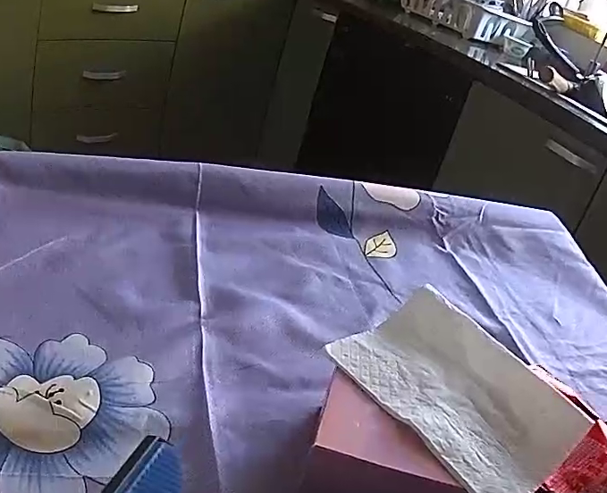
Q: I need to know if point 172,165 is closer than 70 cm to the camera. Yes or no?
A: Yes
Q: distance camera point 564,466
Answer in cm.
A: 25.4 cm
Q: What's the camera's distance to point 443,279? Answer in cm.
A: 47.8 cm
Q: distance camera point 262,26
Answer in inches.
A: 72.1 in
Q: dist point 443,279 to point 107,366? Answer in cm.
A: 29.9 cm
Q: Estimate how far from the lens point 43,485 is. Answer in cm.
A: 23.6 cm
